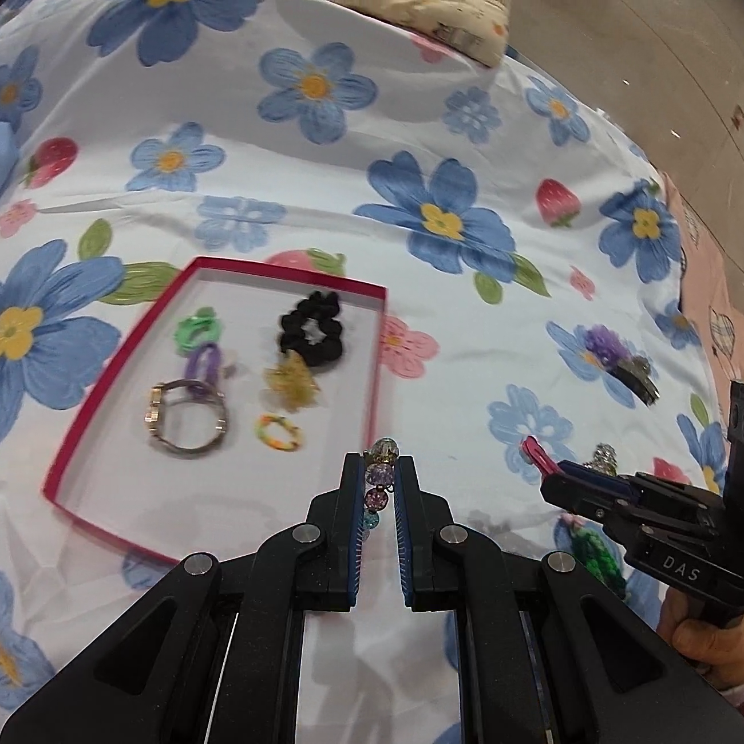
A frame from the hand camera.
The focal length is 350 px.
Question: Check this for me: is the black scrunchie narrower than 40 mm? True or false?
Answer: False.

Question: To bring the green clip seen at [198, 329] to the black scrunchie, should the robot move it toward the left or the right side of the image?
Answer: Right.

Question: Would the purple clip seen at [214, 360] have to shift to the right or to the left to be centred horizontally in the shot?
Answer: Right.

